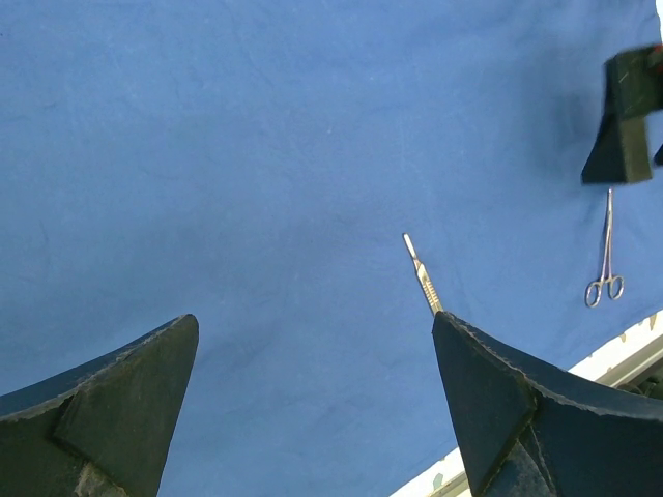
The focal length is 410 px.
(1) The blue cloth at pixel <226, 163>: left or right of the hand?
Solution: left
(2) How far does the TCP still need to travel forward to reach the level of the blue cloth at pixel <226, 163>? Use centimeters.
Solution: ~14.1 centimeters
